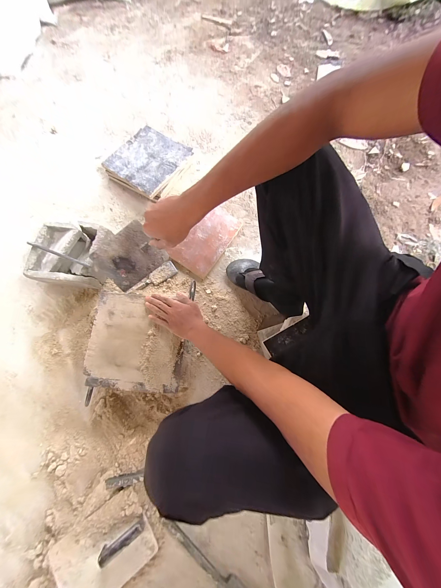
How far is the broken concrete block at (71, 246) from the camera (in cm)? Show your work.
Edge pixels: (24, 266), (105, 278)
Real size ≈ 26.9 cm
Apparent size = √((105 - 24)² + (278 - 266)²) = 82 px
Focal length ≈ 210 px
Distance = focal length × real size / apparent size = 210 × 26.9 / 82 = 68.9 cm
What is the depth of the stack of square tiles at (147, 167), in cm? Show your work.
Edge pixels: (102, 165), (193, 151)
Real size ≈ 35.2 cm
Apparent size = √((193 - 102)² + (165 - 151)²) = 92 px
Distance = focal length × real size / apparent size = 210 × 35.2 / 92 = 80.3 cm
